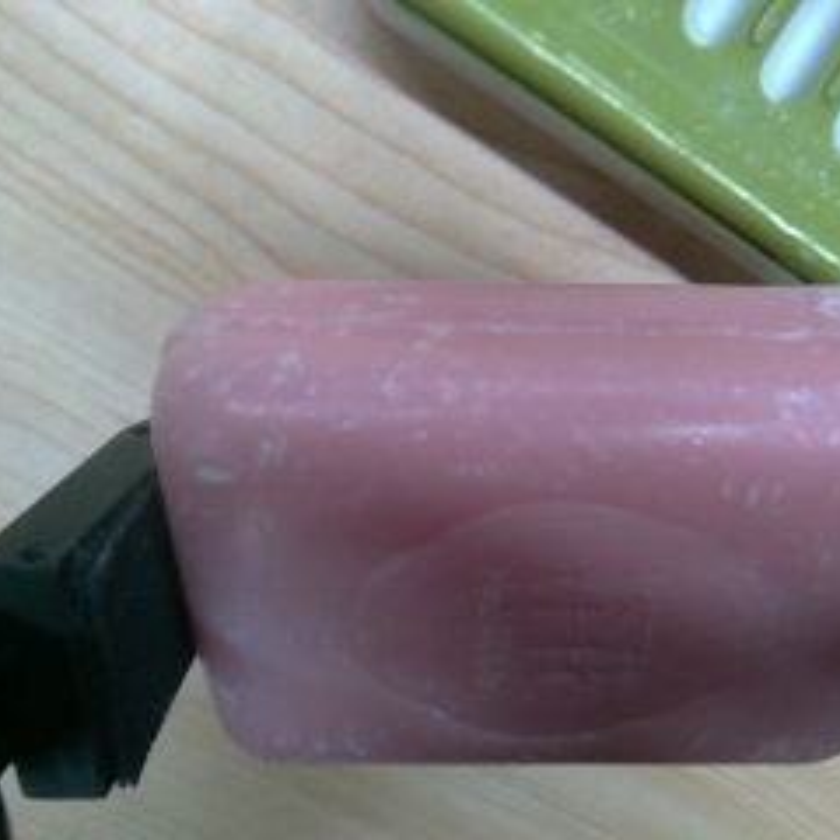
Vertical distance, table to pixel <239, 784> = 0.0 centimeters.
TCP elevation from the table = 4.9 centimeters.
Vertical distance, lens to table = 15.4 centimeters.
